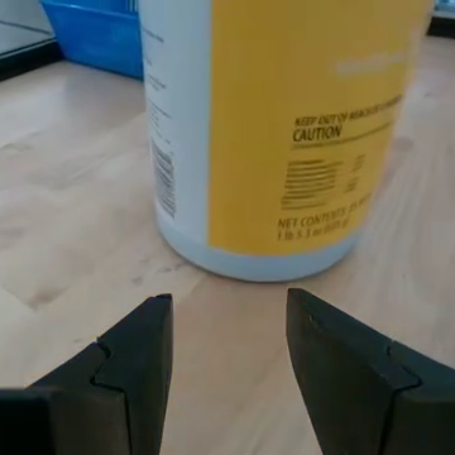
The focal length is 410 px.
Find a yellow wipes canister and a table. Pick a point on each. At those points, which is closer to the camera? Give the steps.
Yellow wipes canister: pixel (287, 127), depth: about 13.5 cm
Table: pixel (226, 341), depth: about 16.2 cm
Depths: 13.5 < 16.2
Answer: yellow wipes canister
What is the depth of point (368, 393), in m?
0.066
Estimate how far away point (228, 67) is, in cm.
12.6
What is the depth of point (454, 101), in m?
0.337
